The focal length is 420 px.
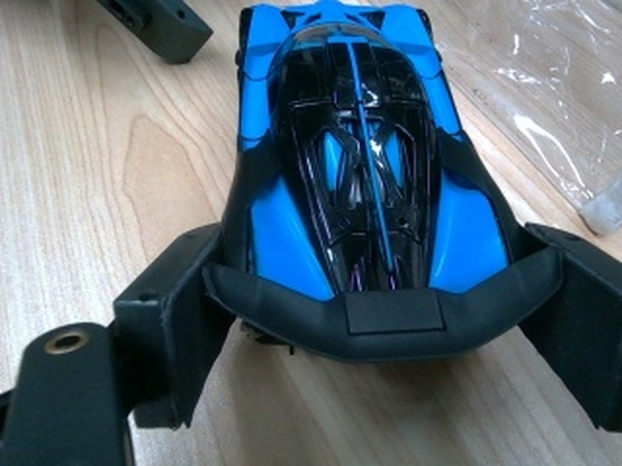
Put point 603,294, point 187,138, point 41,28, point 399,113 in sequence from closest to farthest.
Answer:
point 603,294 → point 399,113 → point 187,138 → point 41,28

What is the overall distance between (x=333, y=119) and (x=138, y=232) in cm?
7.3

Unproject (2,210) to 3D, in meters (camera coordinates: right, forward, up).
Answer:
(-0.093, 0.132, 0.007)

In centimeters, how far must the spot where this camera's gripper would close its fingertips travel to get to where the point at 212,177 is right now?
5.9

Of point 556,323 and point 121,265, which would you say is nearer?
point 556,323

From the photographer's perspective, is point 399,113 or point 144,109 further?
point 144,109

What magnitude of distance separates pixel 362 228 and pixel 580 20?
0.619ft

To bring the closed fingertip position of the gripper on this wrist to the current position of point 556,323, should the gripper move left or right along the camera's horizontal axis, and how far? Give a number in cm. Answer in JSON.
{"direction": "right", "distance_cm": 3.3}

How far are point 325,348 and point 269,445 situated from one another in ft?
0.159

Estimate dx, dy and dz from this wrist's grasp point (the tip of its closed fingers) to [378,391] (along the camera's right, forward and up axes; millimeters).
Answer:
(3, -6, -34)

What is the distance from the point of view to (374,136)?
8.6cm

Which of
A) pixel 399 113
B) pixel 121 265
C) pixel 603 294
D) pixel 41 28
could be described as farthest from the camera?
pixel 41 28

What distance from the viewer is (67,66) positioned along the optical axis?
0.546 ft

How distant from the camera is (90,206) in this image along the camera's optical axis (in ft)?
0.437

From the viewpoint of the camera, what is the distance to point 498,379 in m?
0.107

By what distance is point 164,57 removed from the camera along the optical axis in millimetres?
162

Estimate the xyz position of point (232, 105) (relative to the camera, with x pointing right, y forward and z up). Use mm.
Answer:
(-29, 157, 47)

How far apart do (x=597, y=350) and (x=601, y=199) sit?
7.6cm

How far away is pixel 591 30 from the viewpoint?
0.187m

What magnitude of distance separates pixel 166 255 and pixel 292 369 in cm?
4.8

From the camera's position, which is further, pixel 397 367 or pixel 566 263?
pixel 397 367

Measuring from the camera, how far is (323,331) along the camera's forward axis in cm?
6.6

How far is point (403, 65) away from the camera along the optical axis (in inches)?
3.74

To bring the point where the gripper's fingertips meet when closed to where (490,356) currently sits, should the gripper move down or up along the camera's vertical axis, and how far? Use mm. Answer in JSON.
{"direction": "down", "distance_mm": 27}

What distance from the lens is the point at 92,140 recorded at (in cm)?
14.7

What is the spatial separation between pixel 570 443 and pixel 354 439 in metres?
0.053

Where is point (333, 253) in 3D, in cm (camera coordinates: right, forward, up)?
(0.4, 7.9, -0.4)
